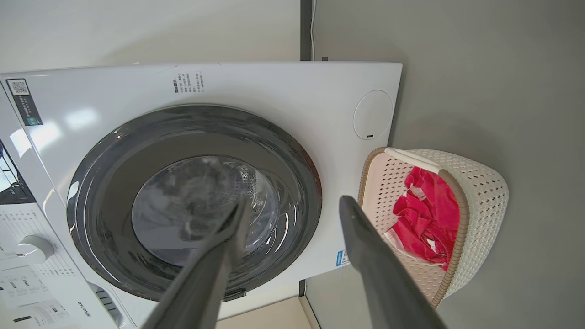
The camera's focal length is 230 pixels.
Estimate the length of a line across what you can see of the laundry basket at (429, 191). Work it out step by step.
Real size ≈ 23.8 cm
Endpoints: (398, 149), (482, 262)
Size in the image = sqrt((482 - 398)^2 + (262 - 149)^2) = 141 px
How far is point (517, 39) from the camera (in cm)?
30.0
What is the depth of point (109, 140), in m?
0.350
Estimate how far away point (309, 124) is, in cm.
47.3
